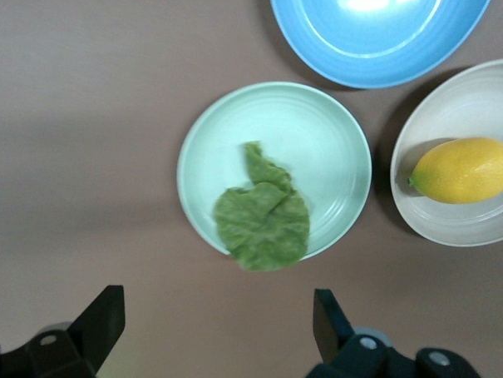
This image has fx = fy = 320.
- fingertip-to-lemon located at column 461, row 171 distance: 26.2 cm
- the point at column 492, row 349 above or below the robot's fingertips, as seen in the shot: Below
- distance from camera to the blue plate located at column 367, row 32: 30.6 cm
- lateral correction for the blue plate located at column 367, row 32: Right by 13.2 cm
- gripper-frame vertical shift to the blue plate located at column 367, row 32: Up by 19.1 cm
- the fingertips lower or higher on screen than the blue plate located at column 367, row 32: Lower
